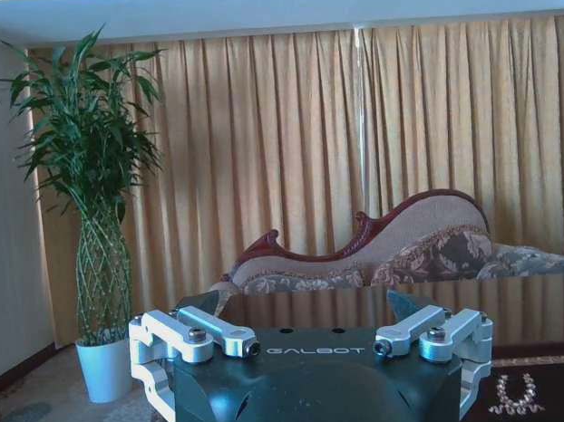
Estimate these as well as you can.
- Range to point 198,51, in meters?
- Roughly 2.757 meters
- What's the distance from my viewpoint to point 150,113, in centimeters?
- Roughly 276.9 centimeters
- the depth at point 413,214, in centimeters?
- Roughly 223.4 centimeters
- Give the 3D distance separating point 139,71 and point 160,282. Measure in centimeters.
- Roughly 164.2 centimeters
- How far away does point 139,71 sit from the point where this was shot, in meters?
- Roughly 2.748 meters
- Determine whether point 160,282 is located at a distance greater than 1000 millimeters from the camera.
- Yep
